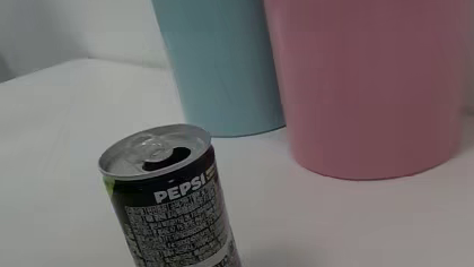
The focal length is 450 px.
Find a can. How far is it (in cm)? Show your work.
Position in the image: (178, 239)
Edges: (130, 250), (228, 217)
Size in the image = √((228 - 130)² + (250 - 217)²) = 103 px
Real size ≈ 4.9 cm
Depth = focal length × real size / size in the image = 450 × 4.9 / 103 = 21.4 cm
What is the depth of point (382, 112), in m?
0.32
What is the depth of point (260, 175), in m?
0.38
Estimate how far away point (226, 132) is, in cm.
46.0
